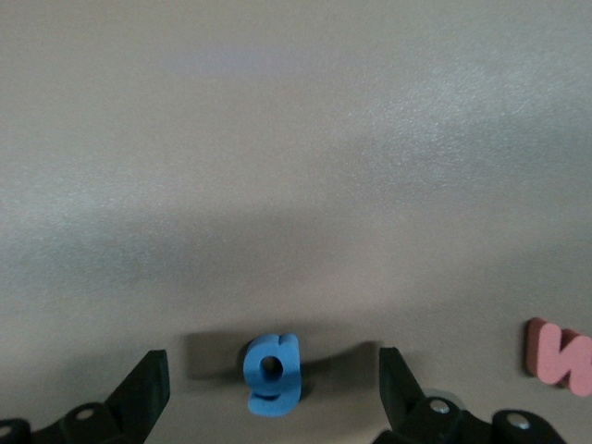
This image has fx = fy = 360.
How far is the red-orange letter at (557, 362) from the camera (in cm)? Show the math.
True span ≈ 2.4 cm
Edges: (550, 385), (569, 330)
Apparent span = √((569 - 550)² + (385 - 330)²) = 58 px
Depth = focal length × true span / apparent span = 360 × 2.4 / 58 = 14.9 cm
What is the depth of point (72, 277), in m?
0.155
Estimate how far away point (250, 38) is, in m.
0.143
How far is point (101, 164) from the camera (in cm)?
15.0
